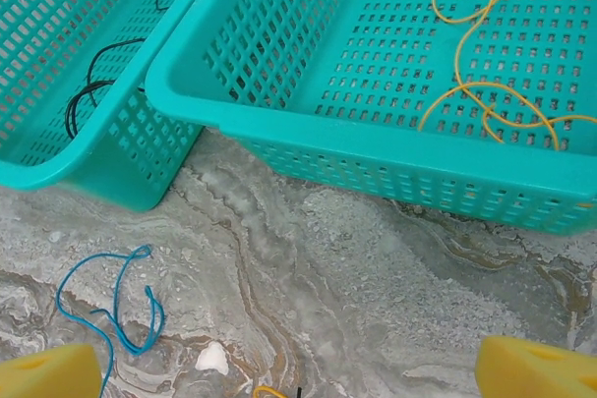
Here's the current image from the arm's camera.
If I wanted my jaws lined up with the teal baskets located at 293,125, how far would I slide sideways? right: 0.003 m
How much approach distance remains between the fingertips and the teal baskets located at 293,125? 0.090 m
What's the image-vertical offset of the teal baskets located at 293,125 from the gripper's line in the wrist camera? up: 0.037 m
